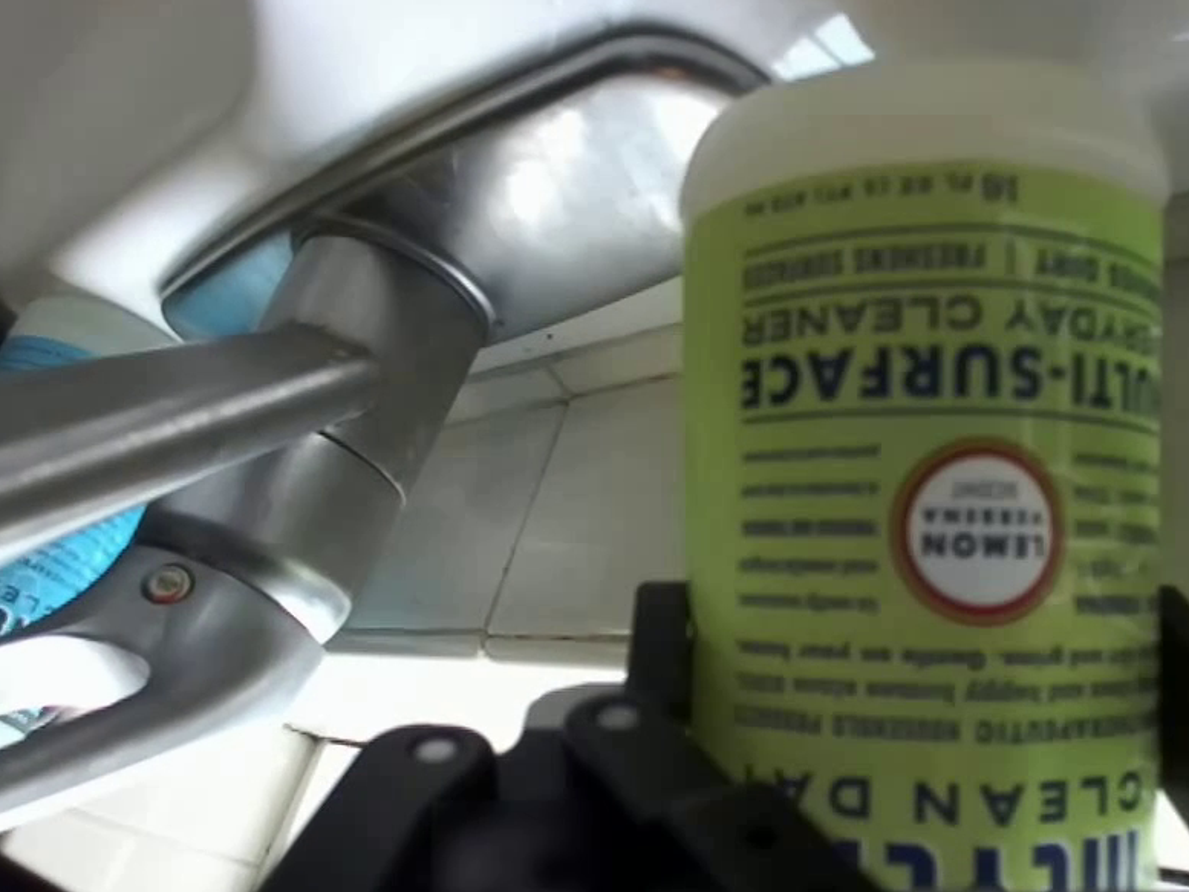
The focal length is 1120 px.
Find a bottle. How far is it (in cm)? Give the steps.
Pixel: (920, 202)
Edges: (686, 471), (1157, 479)
Size in the image = sqrt((1157 - 686)**2 + (479 - 471)**2) = 471 px
Physical size ~ 5.9 cm
Depth = focal length * physical size / size in the image = 1120 * 5.9 / 471 = 14.0 cm
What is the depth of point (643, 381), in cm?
30.5
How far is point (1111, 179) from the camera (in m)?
0.134
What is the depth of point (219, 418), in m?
0.190
